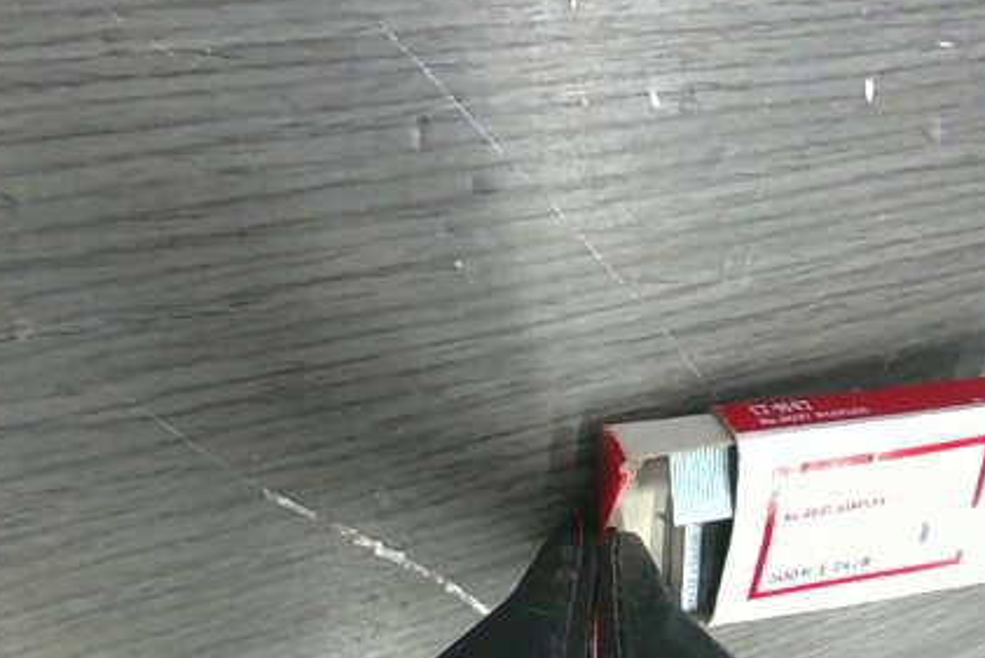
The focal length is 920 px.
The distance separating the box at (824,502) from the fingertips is 3.8 centimetres.
